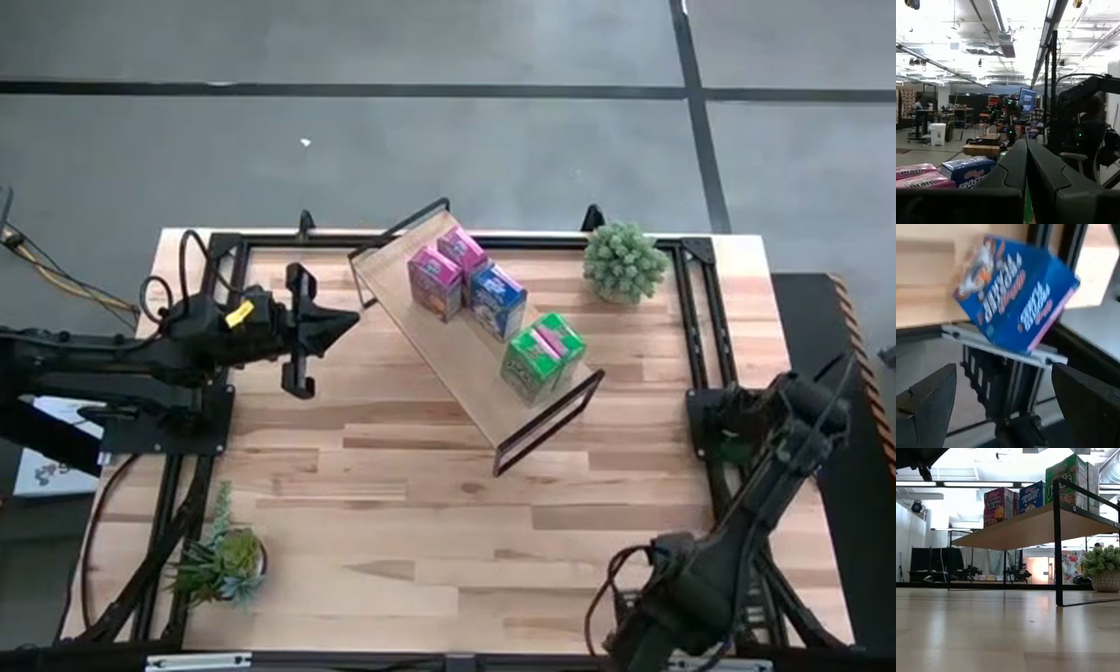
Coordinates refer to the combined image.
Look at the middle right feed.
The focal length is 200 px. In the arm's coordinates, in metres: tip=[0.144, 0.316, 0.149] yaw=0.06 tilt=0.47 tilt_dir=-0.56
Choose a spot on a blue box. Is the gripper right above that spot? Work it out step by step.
Blue box: pixel (1015, 292)
Where the gripper would land: (945, 278)
Gap right in the picture ≈ 0.028 m
Gap up in the picture ≈ 0.021 m, ignoring height (the point only appears below the landing spot because of the viewpoint)
Picture right, in the arm's axes = (cos(yaw), sin(yaw)) = (cos(0.06), sin(0.06)) = (0.998, 0.060)
Picture up, in the arm's axes = (-sin(yaw), cos(yaw)) = (-0.060, 0.998)
Move = gap right * picture right + gap up * picture up = 0.028 * (0.998, 0.060) + 0.021 * (-0.060, 0.998) = (0.027, 0.023) m
New position = tip + move = (0.144, 0.316) + (0.027, 0.023) = (0.171, 0.339) m
Distance to move = sqrt(0.027^2 + 0.023^2) = 0.035 m
Lined up (within 0.02 m)? 0.035 >= 0.02, so no
